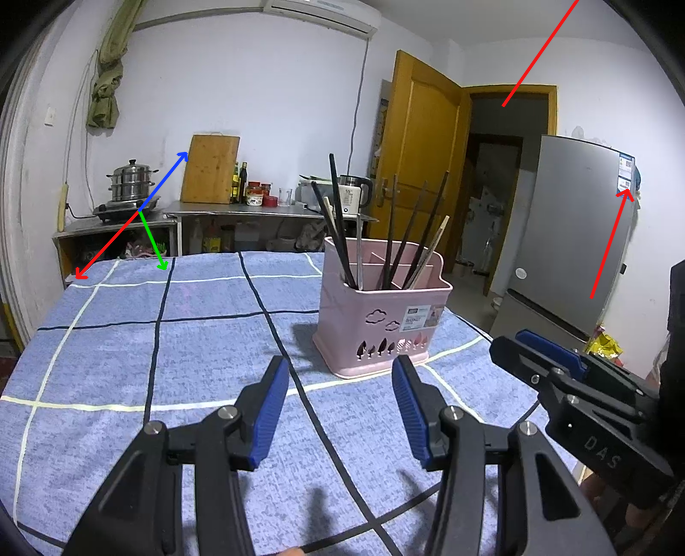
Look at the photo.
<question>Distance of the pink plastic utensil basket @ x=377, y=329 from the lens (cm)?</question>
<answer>28.1 cm</answer>
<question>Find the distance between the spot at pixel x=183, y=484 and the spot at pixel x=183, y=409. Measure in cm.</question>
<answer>8.1 cm</answer>
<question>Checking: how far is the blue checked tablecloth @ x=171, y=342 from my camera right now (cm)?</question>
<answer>28.2 cm</answer>
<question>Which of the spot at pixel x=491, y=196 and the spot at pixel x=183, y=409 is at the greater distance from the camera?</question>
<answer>the spot at pixel x=491, y=196</answer>
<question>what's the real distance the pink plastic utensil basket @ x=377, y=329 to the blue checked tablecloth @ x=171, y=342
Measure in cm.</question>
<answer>25.4 cm</answer>
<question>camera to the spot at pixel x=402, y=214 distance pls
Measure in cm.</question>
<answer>170.5 cm</answer>
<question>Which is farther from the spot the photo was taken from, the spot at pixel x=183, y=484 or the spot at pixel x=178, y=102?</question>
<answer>the spot at pixel x=178, y=102</answer>
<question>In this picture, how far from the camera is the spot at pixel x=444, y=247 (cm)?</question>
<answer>207.2 cm</answer>
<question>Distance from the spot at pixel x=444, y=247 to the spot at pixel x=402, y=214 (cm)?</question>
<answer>60.5 cm</answer>
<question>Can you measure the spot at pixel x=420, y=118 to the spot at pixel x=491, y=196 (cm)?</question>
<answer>262.8 cm</answer>
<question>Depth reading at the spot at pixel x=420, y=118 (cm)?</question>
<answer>142.5 cm</answer>
